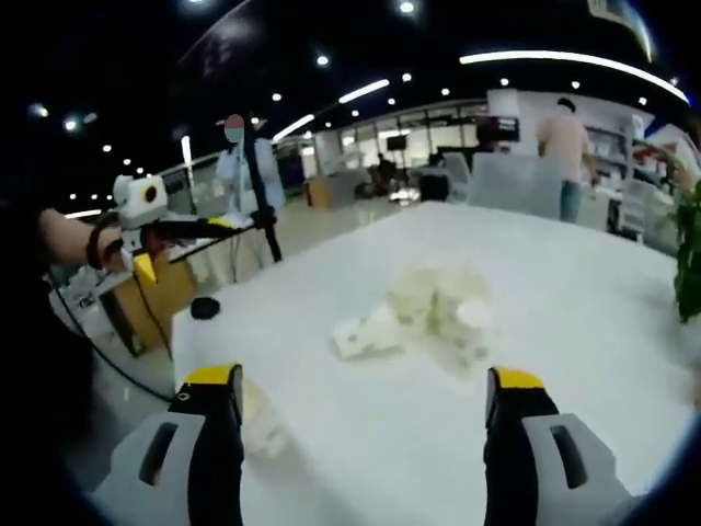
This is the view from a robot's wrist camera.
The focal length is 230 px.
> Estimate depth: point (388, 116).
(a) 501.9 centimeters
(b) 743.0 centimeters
a
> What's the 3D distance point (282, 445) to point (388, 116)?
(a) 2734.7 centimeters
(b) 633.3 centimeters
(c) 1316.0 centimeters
b
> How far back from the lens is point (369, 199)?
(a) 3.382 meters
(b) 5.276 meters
b
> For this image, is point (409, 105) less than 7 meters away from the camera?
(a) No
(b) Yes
b
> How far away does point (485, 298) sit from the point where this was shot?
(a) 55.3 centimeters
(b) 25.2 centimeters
b
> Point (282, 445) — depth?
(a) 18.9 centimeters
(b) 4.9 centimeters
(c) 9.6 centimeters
a
